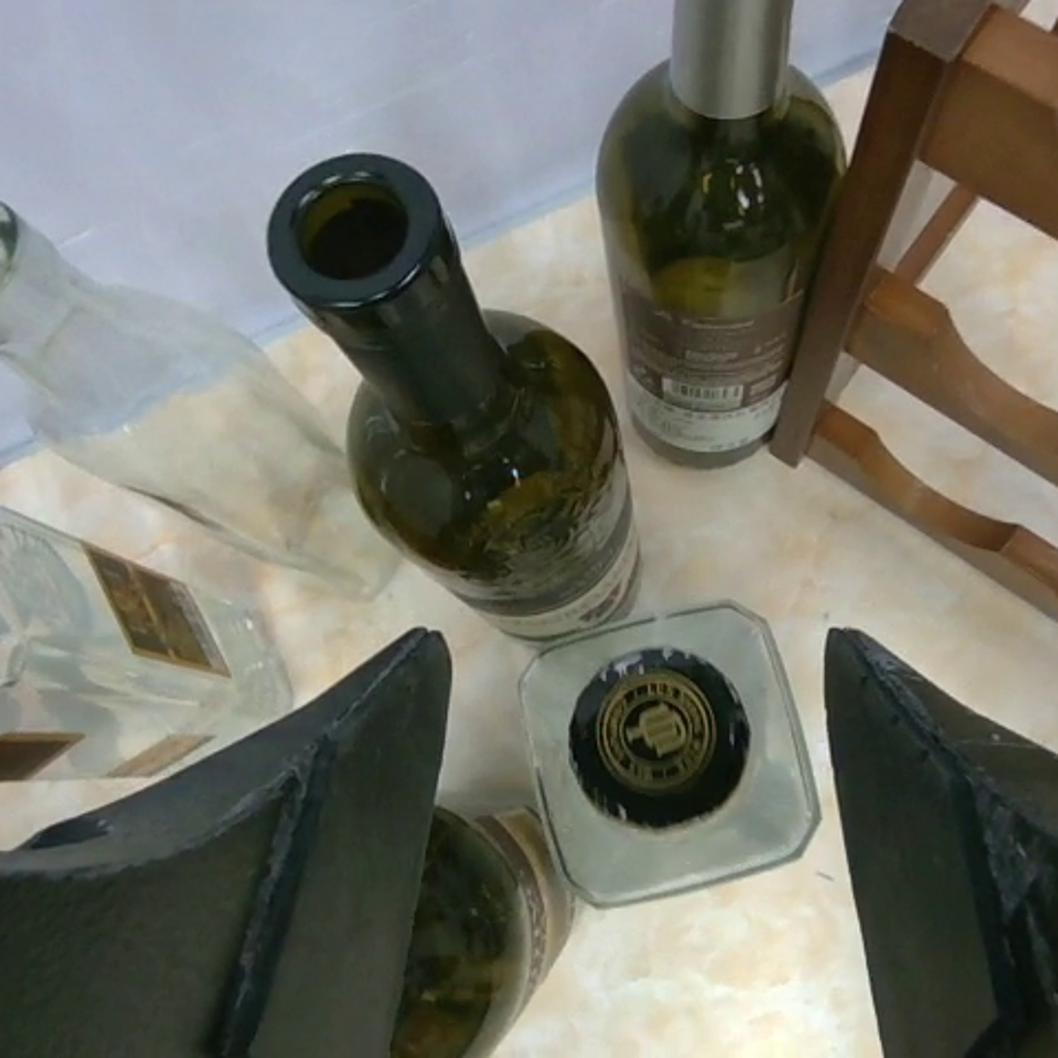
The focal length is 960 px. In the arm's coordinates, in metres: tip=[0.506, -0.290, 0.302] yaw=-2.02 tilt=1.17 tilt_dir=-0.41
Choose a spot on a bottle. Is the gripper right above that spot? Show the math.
Bottle: at (486, 457)
Spot straight below the gripper: (634, 652)
Gap right in the picture: about -0.042 m
Gap up in the picture: about 0.060 m
Picture right, in the arm's axes = (cos(yaw), sin(yaw)) = (cos(-2.02), sin(-2.02)) = (-0.434, -0.901)
Picture up, in the arm's axes = (-sin(yaw), cos(yaw)) = (0.901, -0.434)
Move = gap right * picture right + gap up * picture up = -0.042 * (-0.434, -0.901) + 0.060 * (0.901, -0.434) = (0.072, 0.012) m
Target = tip + move = (0.506, -0.290) + (0.072, 0.012) = (0.578, -0.278) m
Length of the move = sqrt(0.072^2 + 0.012^2) = 0.073 m
Lined up (within 0.02 m)? 0.073 >= 0.02, so no
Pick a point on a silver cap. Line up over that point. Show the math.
Silver cap: at (732, 98)
Spot straight below the gripper: (634, 652)
Gap right in the picture: about 0.020 m
Gap up in the picture: about 0.143 m
Picture right, in the arm's axes = (cos(yaw), sin(yaw)) = (cos(-2.02), sin(-2.02)) = (-0.434, -0.901)
Picture up, in the arm's axes = (-sin(yaw), cos(yaw)) = (0.901, -0.434)
Move = gap right * picture right + gap up * picture up = 0.020 * (-0.434, -0.901) + 0.143 * (0.901, -0.434) = (0.120, -0.080) m
Target = tip + move = (0.506, -0.290) + (0.120, -0.080) = (0.626, -0.370) m
Length of the move = sqrt(0.120^2 + (-0.080)^2) = 0.144 m
Lined up before moving (within 0.02 m)? 0.144 >= 0.02, so no
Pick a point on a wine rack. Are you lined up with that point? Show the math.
Wine rack: at (992, 104)
Spot straight below the gripper: (634, 652)
Gap right in the picture: about 0.072 m
Gap up in the picture: about 0.117 m
Picture right, in the arm's axes = (cos(yaw), sin(yaw)) = (cos(-2.02), sin(-2.02)) = (-0.434, -0.901)
Picture up, in the arm's axes = (-sin(yaw), cos(yaw)) = (0.901, -0.434)
Move = gap right * picture right + gap up * picture up = 0.072 * (-0.434, -0.901) + 0.117 * (0.901, -0.434) = (0.074, -0.116) m
Target = tip + move = (0.506, -0.290) + (0.074, -0.116) = (0.580, -0.406) m
Length of the move = sqrt(0.074^2 + (-0.116)^2) = 0.138 m
Lined up (within 0.02 m)? 0.138 >= 0.02, so no
